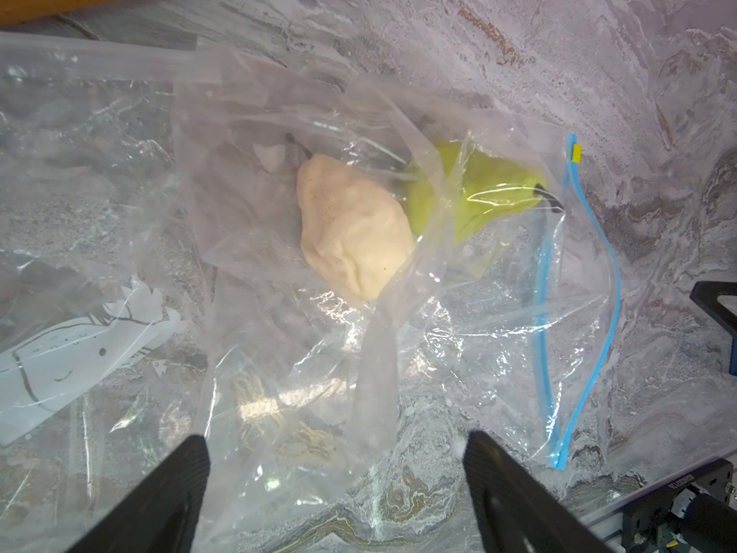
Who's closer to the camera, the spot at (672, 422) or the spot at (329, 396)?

spot at (329, 396)

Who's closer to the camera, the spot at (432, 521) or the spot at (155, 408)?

spot at (155, 408)

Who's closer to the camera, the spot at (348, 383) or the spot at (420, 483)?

spot at (348, 383)

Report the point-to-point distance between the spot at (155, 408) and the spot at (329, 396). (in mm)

122

